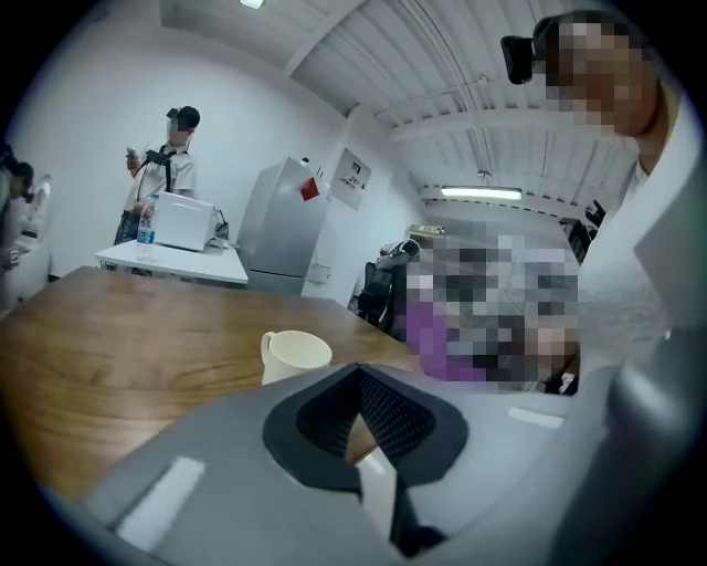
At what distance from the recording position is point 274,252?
3.857ft

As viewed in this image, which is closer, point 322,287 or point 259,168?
point 259,168

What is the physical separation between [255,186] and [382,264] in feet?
4.51

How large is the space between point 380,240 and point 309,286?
1390mm

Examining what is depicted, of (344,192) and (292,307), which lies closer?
(292,307)

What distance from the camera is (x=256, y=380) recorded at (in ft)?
0.72

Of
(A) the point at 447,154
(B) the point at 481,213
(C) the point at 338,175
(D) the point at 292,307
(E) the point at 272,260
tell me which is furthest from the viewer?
(B) the point at 481,213

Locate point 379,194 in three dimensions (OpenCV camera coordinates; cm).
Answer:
(33.1, -130.5, 227.8)

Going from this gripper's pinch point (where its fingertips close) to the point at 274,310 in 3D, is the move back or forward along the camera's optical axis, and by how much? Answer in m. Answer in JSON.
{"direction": "forward", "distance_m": 0.383}

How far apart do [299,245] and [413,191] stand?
2.80 m

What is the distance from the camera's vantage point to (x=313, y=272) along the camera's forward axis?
75.85 inches

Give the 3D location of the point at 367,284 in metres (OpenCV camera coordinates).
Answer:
(0.154, 0.032, 2.457)

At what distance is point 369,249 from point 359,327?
6.669 feet

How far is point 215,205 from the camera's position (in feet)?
3.91

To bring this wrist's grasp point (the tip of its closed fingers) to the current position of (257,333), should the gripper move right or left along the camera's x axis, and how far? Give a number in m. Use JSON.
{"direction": "left", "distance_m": 0.236}

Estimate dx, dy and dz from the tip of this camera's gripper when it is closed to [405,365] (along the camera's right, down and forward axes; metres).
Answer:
(0.129, 0.179, 0.320)

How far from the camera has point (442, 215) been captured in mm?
3405

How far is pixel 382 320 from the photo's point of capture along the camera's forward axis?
58.05 inches

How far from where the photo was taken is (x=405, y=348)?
0.54 m

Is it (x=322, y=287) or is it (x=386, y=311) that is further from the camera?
(x=322, y=287)

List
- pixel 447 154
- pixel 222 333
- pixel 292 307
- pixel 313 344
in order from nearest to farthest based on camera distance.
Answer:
pixel 313 344
pixel 222 333
pixel 292 307
pixel 447 154

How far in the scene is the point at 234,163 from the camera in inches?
45.76

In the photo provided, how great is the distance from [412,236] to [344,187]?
1.86 m

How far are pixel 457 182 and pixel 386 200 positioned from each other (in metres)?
1.52

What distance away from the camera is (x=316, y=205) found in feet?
4.31

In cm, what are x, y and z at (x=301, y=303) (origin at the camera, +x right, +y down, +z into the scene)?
(-22.1, 8.3, 63.7)

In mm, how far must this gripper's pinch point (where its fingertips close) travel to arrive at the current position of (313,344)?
146
